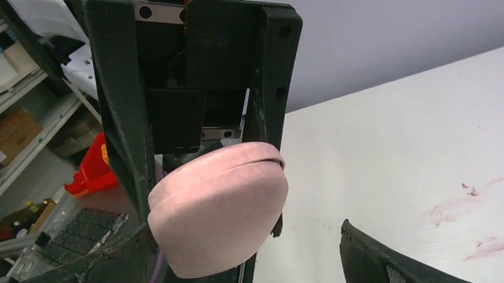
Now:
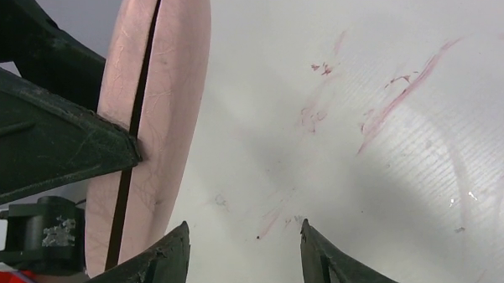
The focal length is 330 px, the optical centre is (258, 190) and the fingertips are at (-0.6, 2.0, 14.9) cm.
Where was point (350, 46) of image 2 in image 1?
[502, 189]
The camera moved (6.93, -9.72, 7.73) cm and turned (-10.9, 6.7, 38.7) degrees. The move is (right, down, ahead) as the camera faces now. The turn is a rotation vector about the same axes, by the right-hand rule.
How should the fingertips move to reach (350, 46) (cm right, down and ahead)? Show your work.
Same point in image 1: (502, 189)
Lens distortion: small
With the camera's turn undone = (502, 189) rotated by (10.9, -6.7, -38.7) degrees = (389, -8)
Disparity in y = -8 - 46 = -54 px
Pixels from centre = -8 - 190 = -198 px
Depth = (focal length * move down - pixels from centre * move ahead) / disparity = (330 * (-9.72) - (-198) * 7.73) / (-54) = (-3207.6 - (-1530.54)) / (-54) = -1677.06 / (-54) = 31.1 cm
Right of the camera: about 8.8 cm
Down from the camera: about -13.7 cm
Offset = (right, down, depth) - fingertips = (8.8, -13.7, 31.1) - (-0.6, 2.0, 14.9) = (9.4, -15.7, 16.2) cm
Would the fingertips close on that exact spot? no
